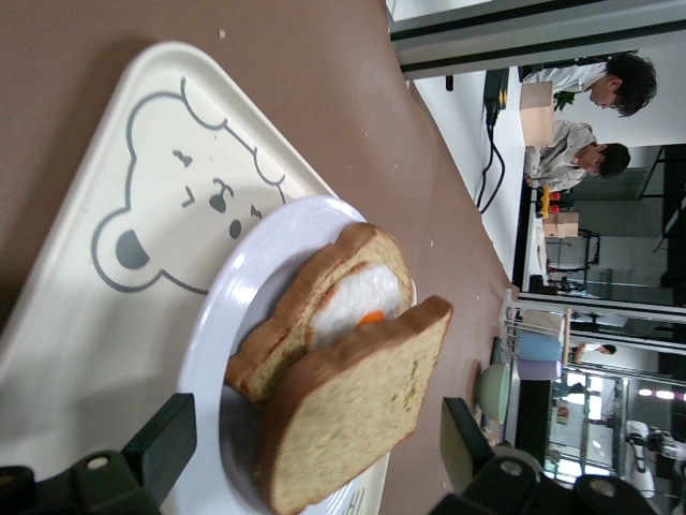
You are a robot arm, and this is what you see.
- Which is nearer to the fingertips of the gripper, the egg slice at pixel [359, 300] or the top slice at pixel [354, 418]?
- Looks like the top slice.
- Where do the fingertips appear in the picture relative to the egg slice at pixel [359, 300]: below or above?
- The fingertips appear below the egg slice at pixel [359, 300] in the picture.
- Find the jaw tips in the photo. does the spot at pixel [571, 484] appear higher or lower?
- In the photo, the spot at pixel [571, 484] appears lower than the jaw tips.
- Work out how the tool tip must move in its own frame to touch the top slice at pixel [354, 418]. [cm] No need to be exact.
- Move 1 centimetre right, 4 centimetres down and 7 centimetres forward.
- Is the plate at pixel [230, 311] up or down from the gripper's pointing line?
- To aim directly at the plate at pixel [230, 311], the end effector must shift, in its own frame, up.
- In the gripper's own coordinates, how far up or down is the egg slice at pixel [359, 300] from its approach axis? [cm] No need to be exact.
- Move the gripper 3 centimetres up.
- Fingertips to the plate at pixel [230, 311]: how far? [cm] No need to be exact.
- Approximately 6 centimetres.
